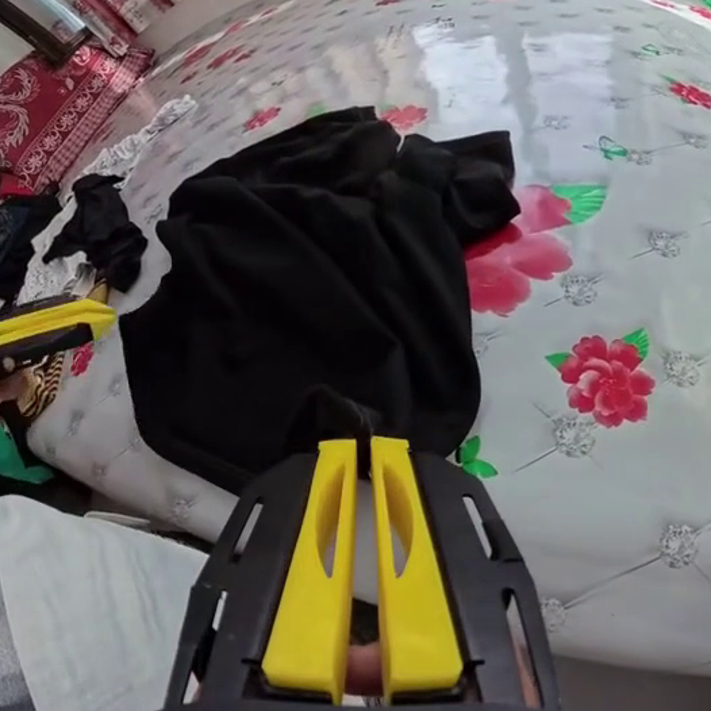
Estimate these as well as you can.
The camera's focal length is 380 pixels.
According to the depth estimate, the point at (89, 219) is 711 mm from the camera.
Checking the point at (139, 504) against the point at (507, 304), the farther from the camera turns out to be the point at (139, 504).
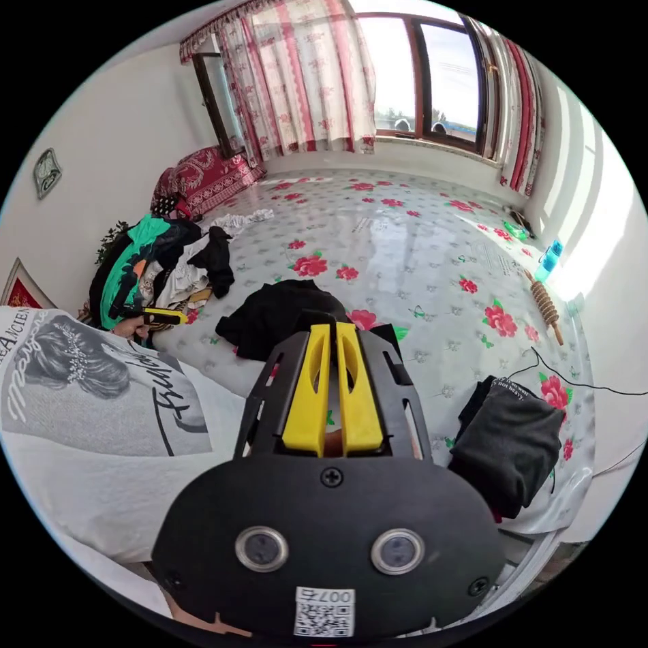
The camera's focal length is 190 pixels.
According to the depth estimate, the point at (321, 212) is 1063 mm from the camera.
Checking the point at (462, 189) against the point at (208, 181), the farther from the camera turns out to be the point at (208, 181).
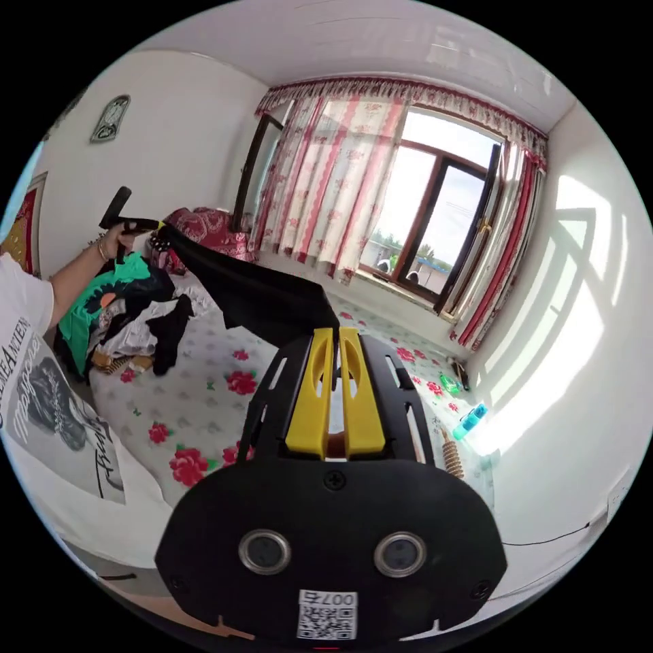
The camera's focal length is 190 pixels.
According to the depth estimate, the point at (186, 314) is 979 mm from the camera.
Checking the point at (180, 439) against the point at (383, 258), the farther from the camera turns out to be the point at (383, 258).
